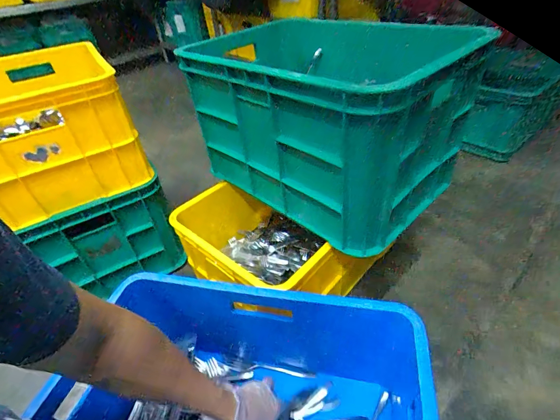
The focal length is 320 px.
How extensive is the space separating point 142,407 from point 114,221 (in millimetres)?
427

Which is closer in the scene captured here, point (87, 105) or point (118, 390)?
point (118, 390)

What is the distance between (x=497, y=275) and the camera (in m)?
0.759

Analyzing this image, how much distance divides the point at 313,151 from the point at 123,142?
1.420ft

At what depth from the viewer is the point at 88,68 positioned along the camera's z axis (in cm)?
95.0

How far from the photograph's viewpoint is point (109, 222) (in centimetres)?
77.2

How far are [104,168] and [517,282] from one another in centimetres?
97.3

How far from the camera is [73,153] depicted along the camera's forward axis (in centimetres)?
64.5

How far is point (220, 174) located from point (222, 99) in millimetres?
221

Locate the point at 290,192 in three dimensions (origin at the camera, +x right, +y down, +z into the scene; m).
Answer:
(0.020, -0.034, 0.603)

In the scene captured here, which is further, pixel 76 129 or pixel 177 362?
pixel 76 129

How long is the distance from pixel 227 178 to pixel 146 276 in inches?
12.08

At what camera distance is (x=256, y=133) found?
59.8 centimetres

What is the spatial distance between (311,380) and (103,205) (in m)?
0.596

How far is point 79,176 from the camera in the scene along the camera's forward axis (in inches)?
27.02

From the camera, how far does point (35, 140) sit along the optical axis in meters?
0.605

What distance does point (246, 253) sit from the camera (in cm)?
83.9

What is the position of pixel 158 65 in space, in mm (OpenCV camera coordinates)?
(-867, -1033, 2258)

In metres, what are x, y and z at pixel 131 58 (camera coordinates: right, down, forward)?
(-1.102, -1.126, 2.344)

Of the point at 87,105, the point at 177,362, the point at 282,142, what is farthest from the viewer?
the point at 87,105

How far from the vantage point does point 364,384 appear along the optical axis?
620 mm

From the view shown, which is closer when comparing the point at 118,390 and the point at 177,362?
the point at 118,390

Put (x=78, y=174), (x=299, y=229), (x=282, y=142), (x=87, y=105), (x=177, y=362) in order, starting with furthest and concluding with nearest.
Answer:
(x=299, y=229), (x=78, y=174), (x=87, y=105), (x=282, y=142), (x=177, y=362)
